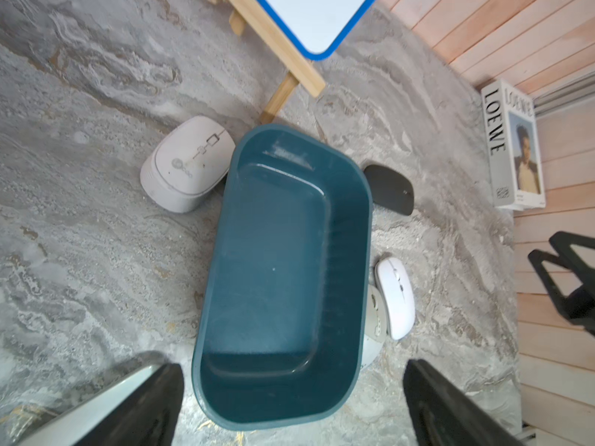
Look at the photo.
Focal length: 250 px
For pixel (225, 49) versus pixel (405, 424), closer to the camera is pixel (225, 49).
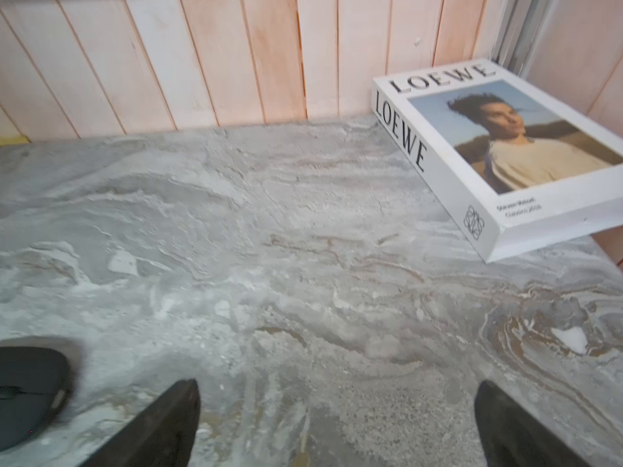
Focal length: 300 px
For pixel (105, 434) versus pixel (498, 47), closer to the camera is pixel (105, 434).
